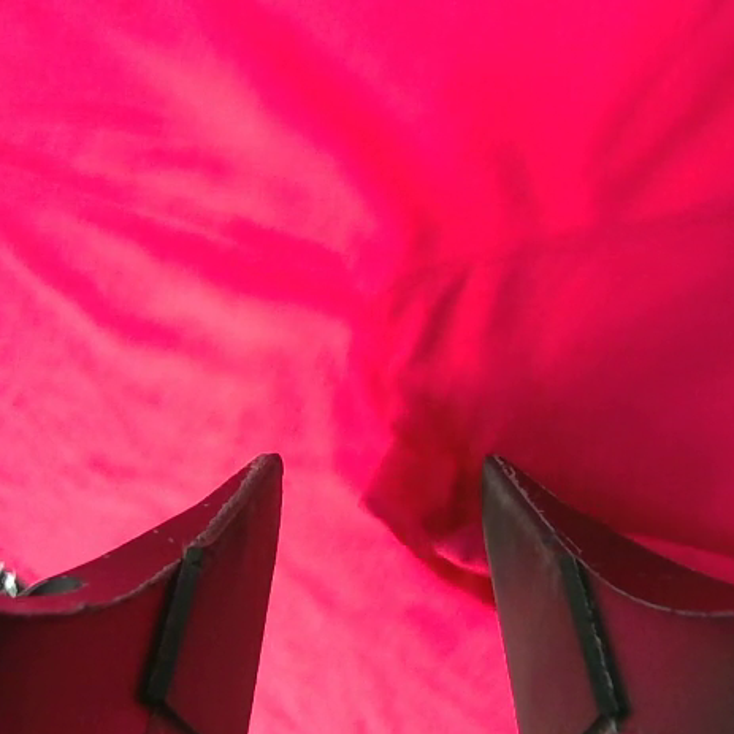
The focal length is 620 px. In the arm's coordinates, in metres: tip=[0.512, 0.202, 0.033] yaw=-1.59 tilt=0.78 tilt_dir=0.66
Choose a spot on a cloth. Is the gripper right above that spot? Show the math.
Cloth: pixel (382, 244)
Going straight down, the gripper lands at: (418, 442)
Offset right in the image ~ -0.008 m
Offset up in the image ~ 0.052 m
Image right, in the arm's axes = (cos(yaw), sin(yaw)) = (cos(-1.59), sin(-1.59)) = (-0.019, -1.000)
Image up, in the arm's axes = (-sin(yaw), cos(yaw)) = (1.000, -0.019)
Move = offset right * image right + offset up * image up = -0.008 * (-0.019, -1.000) + 0.052 * (1.000, -0.019) = (0.052, 0.007) m
Goal = tip + move = (0.512, 0.202) + (0.052, 0.007) = (0.564, 0.209) m
Length of the move = sqrt(0.052**2 + 0.007**2) = 0.052 m
Lined up (within 0.02 m)? 0.052 >= 0.02, so no
